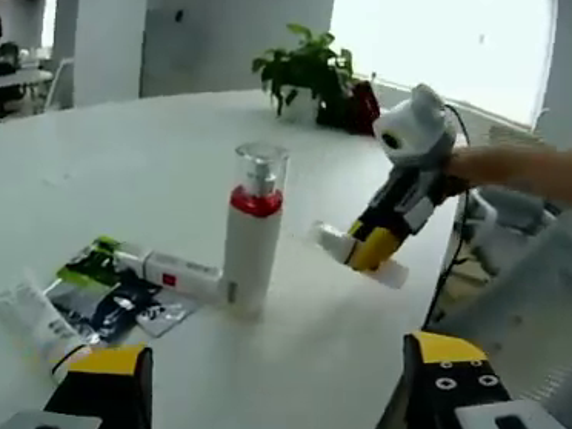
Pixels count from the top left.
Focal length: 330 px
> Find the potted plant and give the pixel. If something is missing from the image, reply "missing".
(303, 73)
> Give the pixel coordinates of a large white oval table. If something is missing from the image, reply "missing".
(0, 176)
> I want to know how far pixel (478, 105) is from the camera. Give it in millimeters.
2033
